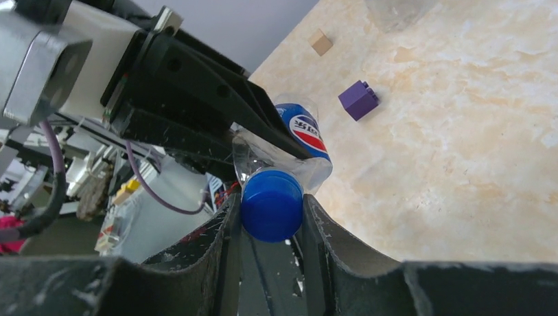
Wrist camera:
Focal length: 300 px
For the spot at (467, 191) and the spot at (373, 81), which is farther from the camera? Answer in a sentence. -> Between the spot at (467, 191) and the spot at (373, 81), the one lying at greater depth is the spot at (373, 81).
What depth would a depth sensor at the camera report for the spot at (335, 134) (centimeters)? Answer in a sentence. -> The estimated depth of the spot at (335, 134) from the camera is 44.1 cm.
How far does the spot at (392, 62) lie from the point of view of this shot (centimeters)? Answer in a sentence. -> From the viewpoint of this photo, the spot at (392, 62) is 42.8 cm away.
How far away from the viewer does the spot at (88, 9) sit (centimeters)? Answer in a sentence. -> The spot at (88, 9) sits 14.3 cm from the camera.
